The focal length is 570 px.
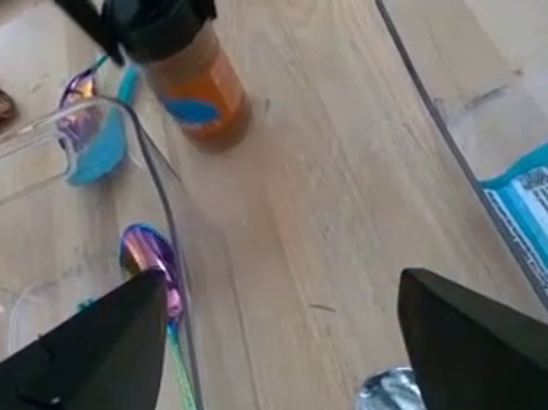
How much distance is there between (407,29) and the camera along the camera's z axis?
33.4 cm

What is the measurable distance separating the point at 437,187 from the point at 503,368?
0.714 feet

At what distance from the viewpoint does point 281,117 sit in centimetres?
33.7

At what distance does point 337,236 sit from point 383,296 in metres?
0.039

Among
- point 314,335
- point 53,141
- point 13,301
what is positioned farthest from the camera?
point 53,141

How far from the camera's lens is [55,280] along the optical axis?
1.122ft

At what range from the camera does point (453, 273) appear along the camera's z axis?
0.872 ft

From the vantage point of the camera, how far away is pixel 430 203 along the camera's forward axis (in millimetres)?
284

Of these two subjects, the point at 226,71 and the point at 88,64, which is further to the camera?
the point at 88,64

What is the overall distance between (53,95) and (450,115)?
0.285m

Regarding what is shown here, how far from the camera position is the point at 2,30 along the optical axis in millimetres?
478

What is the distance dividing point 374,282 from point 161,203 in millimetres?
138

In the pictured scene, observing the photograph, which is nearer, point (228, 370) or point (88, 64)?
point (228, 370)

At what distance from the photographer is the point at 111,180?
36.1cm

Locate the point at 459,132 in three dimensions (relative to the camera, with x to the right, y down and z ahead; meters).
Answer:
(0.092, -0.037, 0.294)

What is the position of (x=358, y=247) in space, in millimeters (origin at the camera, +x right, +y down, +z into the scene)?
(41, 21, 286)

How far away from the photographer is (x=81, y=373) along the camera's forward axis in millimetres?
64

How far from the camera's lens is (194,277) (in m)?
0.310

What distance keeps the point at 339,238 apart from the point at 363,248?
1.4 centimetres

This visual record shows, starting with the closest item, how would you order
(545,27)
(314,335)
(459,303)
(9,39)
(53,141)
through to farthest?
(459,303) → (314,335) → (545,27) → (53,141) → (9,39)

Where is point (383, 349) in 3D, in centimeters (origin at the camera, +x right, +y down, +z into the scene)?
(4.8, 6.5, 26.1)

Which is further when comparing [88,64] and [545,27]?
[88,64]

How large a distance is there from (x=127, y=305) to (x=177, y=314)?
0.220m
